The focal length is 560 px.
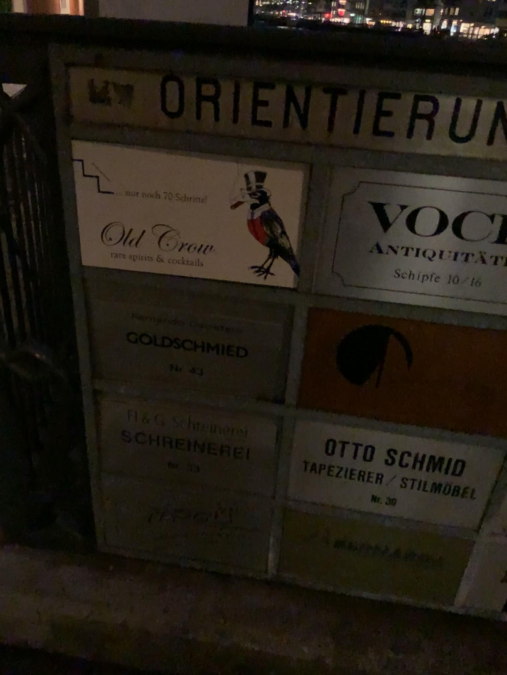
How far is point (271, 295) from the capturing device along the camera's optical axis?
0.82 meters

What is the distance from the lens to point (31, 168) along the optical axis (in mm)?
1376

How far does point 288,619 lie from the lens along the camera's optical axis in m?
1.10

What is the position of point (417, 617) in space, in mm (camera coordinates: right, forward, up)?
(327, 1110, -571)

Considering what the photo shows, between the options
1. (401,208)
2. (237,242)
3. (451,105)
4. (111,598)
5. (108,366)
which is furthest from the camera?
(111,598)

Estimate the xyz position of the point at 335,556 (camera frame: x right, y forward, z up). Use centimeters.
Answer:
(16, 104, -42)

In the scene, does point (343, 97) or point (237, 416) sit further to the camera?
point (237, 416)

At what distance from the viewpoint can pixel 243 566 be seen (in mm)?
1116

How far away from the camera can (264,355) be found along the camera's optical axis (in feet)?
2.89

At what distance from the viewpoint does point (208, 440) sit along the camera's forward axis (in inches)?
38.2

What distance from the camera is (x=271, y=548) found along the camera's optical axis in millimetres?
1062

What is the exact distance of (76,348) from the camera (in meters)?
0.93

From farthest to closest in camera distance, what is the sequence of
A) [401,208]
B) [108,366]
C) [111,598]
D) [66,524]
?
[66,524], [111,598], [108,366], [401,208]

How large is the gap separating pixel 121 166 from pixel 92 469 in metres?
0.58

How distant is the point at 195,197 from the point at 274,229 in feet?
0.39

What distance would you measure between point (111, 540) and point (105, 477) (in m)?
0.16

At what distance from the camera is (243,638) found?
1071mm

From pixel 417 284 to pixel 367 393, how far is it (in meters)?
0.19

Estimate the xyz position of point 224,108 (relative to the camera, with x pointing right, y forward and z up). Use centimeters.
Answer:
(-4, 70, 28)

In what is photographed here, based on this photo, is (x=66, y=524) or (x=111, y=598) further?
(x=66, y=524)

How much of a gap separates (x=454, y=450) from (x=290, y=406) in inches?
10.7

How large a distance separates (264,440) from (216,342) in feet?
0.64
